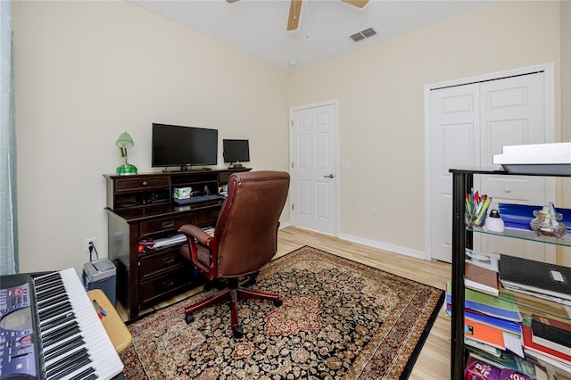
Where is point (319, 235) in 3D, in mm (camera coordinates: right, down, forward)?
(558, 747, 3883)

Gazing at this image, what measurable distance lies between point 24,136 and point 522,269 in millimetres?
3460

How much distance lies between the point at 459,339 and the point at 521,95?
8.24 ft

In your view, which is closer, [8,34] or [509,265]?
[8,34]

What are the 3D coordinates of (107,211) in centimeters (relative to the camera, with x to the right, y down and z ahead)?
(-167, 21, 224)

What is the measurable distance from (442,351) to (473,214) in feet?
3.11

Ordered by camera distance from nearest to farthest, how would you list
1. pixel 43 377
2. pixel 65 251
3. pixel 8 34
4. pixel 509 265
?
pixel 43 377 → pixel 8 34 → pixel 509 265 → pixel 65 251

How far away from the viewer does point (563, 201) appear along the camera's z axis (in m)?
2.11

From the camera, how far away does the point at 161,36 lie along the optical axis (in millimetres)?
2637

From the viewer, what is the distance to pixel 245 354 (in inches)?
59.0

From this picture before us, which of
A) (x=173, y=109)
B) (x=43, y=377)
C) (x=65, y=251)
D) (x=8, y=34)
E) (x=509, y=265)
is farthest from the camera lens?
(x=173, y=109)

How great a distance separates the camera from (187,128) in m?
2.68

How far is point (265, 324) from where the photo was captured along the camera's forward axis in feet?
5.79

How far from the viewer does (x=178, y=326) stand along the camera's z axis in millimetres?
1753

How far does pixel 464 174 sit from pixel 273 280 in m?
1.85

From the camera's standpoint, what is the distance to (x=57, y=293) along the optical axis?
76 centimetres

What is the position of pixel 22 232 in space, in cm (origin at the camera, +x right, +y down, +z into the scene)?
(-209, 34, 190)

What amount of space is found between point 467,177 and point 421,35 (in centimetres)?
246

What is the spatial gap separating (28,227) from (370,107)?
3.84 meters

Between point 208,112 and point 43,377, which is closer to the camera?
point 43,377

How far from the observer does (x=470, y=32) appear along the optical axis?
8.39 feet

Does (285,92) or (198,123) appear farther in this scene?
(285,92)

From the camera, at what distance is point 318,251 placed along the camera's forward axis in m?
3.16
